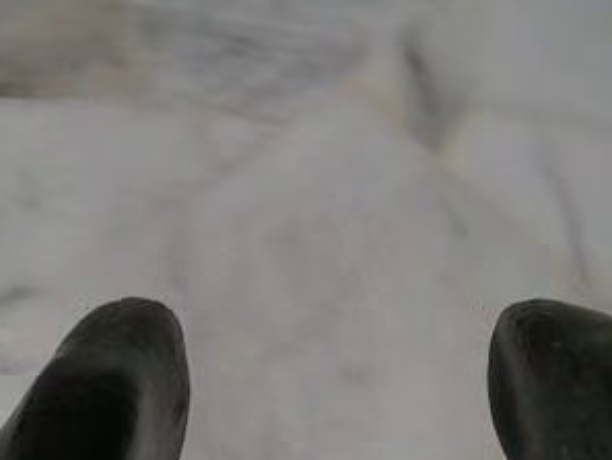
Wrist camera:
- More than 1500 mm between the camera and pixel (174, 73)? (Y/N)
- N
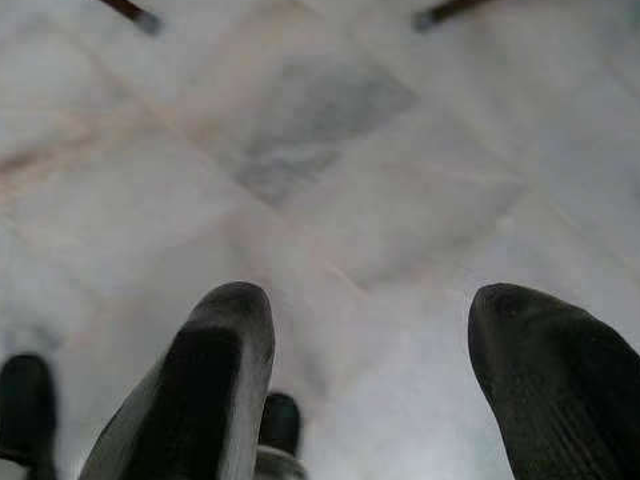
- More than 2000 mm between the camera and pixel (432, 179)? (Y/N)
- N
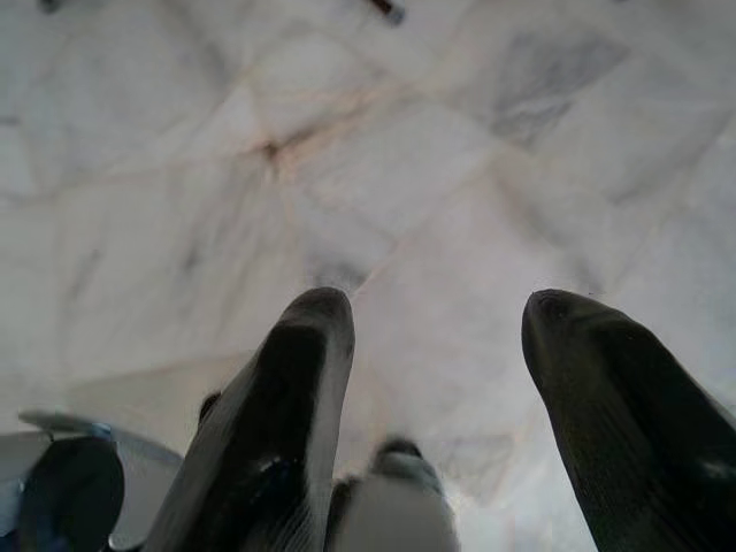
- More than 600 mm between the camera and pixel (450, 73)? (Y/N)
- Y
